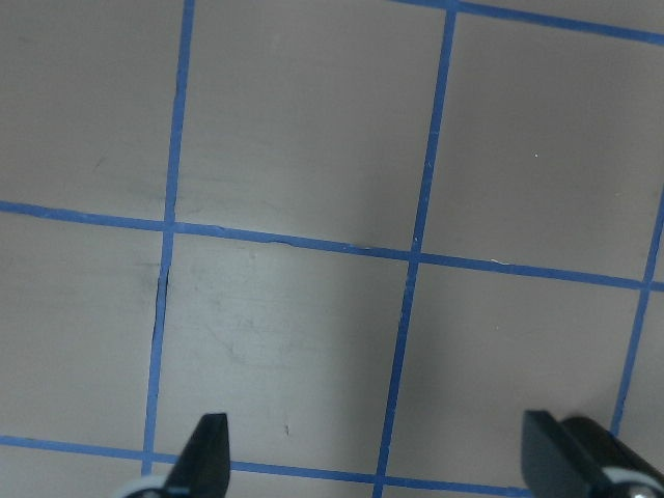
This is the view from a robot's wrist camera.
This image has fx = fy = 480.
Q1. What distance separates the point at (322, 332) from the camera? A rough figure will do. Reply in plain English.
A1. That's 481 mm.

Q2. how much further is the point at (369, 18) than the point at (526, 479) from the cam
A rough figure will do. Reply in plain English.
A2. By about 301 mm.

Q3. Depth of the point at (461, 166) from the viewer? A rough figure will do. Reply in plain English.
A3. The camera is 465 mm from the point at (461, 166).

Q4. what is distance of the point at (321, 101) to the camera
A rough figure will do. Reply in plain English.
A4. It's 452 mm away.

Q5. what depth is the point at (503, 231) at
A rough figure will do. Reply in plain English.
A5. Around 474 mm.

